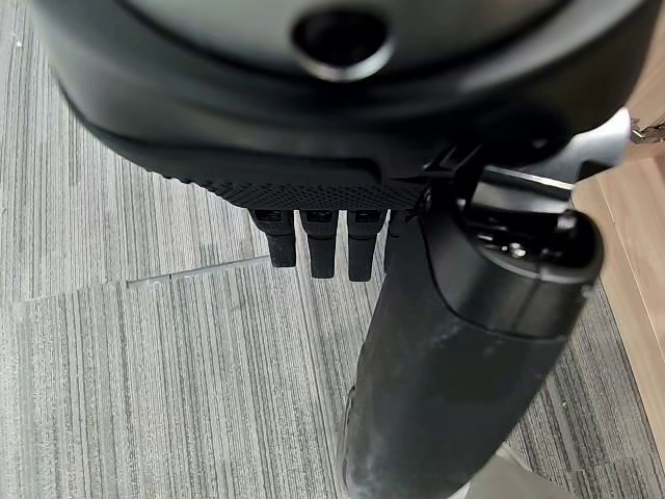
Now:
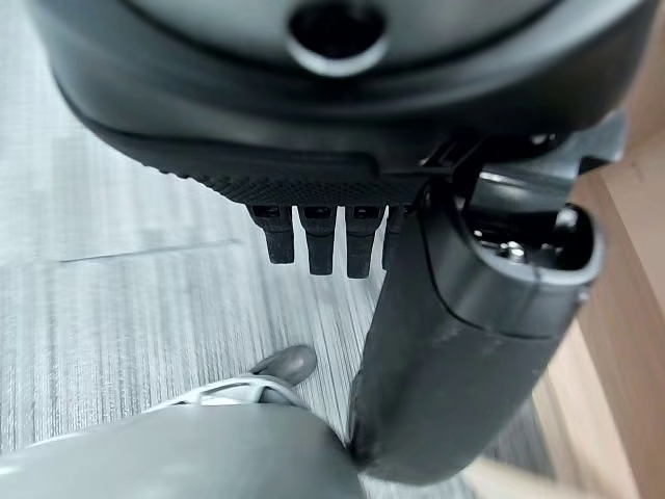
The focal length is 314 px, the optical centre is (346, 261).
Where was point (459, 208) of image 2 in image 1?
on the gripper
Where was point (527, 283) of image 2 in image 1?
on the gripper
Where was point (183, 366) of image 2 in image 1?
[238, 385]
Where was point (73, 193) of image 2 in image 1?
[135, 215]
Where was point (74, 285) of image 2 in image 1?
[140, 304]
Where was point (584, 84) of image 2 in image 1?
on the gripper
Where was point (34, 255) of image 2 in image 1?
[107, 277]
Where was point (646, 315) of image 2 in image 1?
out of view
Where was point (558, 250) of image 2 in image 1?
on the gripper
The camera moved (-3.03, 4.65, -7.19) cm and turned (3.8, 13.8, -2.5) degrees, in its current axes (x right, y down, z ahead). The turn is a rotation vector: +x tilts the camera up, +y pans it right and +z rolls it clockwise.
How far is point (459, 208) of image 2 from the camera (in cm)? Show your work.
Same point in image 1: it moves with the camera, so can't triangulate
Depth ≈ 5.7 cm
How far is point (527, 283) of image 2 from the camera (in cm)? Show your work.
Same point in image 1: it moves with the camera, so can't triangulate
Depth ≈ 5.0 cm
